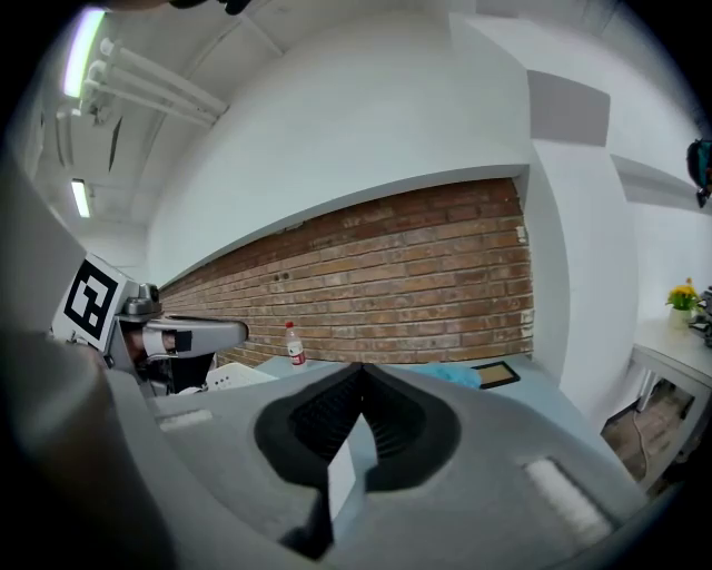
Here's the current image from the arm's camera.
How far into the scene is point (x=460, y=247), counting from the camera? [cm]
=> The depth is 55.8 centimeters.
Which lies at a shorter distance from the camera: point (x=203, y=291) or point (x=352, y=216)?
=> Going with point (x=352, y=216).
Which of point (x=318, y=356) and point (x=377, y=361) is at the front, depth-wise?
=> Pretty sure it's point (x=377, y=361).
